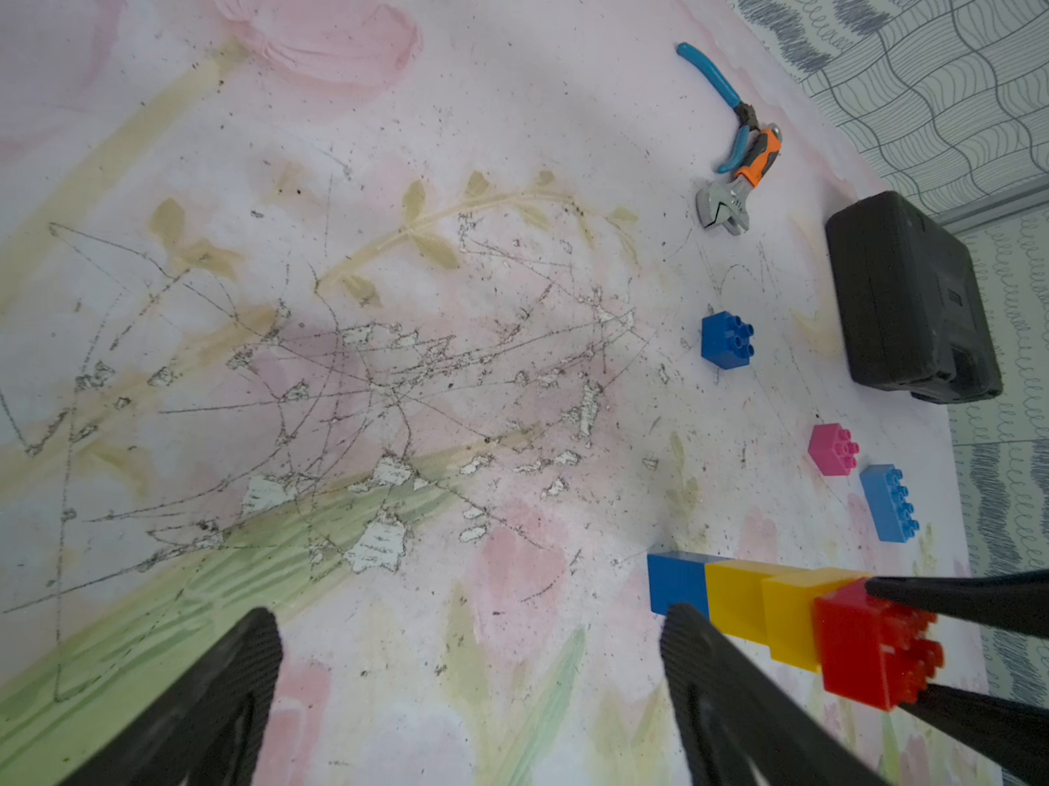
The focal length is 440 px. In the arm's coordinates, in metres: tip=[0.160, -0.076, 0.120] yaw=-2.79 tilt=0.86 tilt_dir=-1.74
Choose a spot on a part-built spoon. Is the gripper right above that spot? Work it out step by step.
Part-built spoon: pixel (755, 605)
Spot straight below the gripper: (341, 567)
Gap right in the image ≈ 0.183 m
Gap up in the image ≈ -0.021 m
Image right, in the arm's axes = (cos(yaw), sin(yaw)) = (cos(-2.79), sin(-2.79)) = (-0.939, -0.344)
Image up, in the arm's axes = (-sin(yaw), cos(yaw)) = (0.344, -0.939)
Move = gap right · image right + gap up · image up = 0.183 · (-0.939, -0.344) + (-0.021) · (0.344, -0.939) = (-0.179, -0.043) m
Target = tip + move = (0.160, -0.076) + (-0.179, -0.043) = (-0.019, -0.119) m
Length of the move = √((-0.179)² + (-0.043)²) = 0.184 m
Lined up (within 0.02 m)? 0.184 ≥ 0.02, so no
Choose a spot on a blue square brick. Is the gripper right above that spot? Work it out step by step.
Blue square brick: pixel (726, 340)
Spot straight below the gripper: (341, 567)
Gap right in the image ≈ 0.270 m
Gap up in the image ≈ 0.133 m
Image right, in the arm's axes = (cos(yaw), sin(yaw)) = (cos(-2.79), sin(-2.79)) = (-0.939, -0.344)
Image up, in the arm's axes = (-sin(yaw), cos(yaw)) = (0.344, -0.939)
Move = gap right · image right + gap up · image up = 0.270 · (-0.939, -0.344) + 0.133 · (0.344, -0.939) = (-0.208, -0.218) m
Target = tip + move = (0.160, -0.076) + (-0.208, -0.218) = (-0.048, -0.294) m
Length of the move = √((-0.208)² + (-0.218)²) = 0.301 m
Lined up (within 0.02 m)? 0.301 ≥ 0.02, so no
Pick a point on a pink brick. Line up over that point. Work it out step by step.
Pink brick: pixel (833, 448)
Spot straight below the gripper: (341, 567)
Gap right in the image ≈ 0.415 m
Gap up in the image ≈ 0.065 m
Image right, in the arm's axes = (cos(yaw), sin(yaw)) = (cos(-2.79), sin(-2.79)) = (-0.939, -0.344)
Image up, in the arm's axes = (-sin(yaw), cos(yaw)) = (0.344, -0.939)
Move = gap right · image right + gap up · image up = 0.415 · (-0.939, -0.344) + 0.065 · (0.344, -0.939) = (-0.367, -0.204) m
Target = tip + move = (0.160, -0.076) + (-0.367, -0.204) = (-0.207, -0.280) m
Length of the move = √((-0.367)² + (-0.204)²) = 0.420 m
Lined up before moving (within 0.02 m)? 0.420 ≥ 0.02, so no
